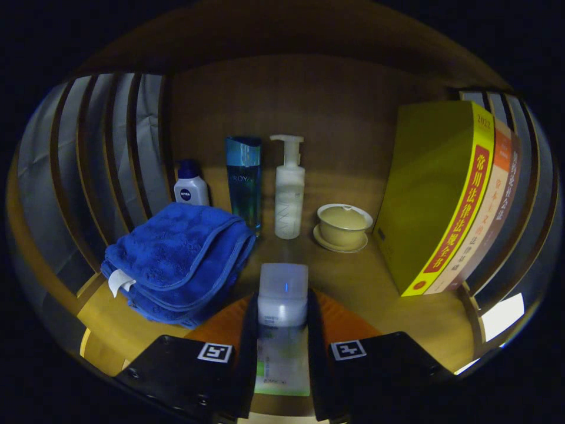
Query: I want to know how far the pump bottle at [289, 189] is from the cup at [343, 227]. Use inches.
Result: 3.9 inches
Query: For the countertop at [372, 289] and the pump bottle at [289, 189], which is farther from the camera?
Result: The pump bottle
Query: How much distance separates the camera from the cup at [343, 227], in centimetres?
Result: 25.3 centimetres
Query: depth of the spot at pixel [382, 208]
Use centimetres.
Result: 30.3 centimetres
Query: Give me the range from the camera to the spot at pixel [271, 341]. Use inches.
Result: 3.7 inches
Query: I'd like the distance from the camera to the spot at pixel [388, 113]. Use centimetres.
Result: 23.2 centimetres
